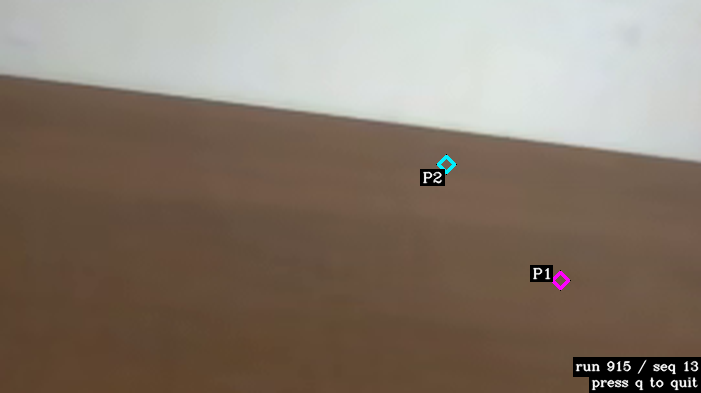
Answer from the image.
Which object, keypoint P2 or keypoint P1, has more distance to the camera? keypoint P2
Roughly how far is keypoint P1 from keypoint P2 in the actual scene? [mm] roughly 146 millimeters
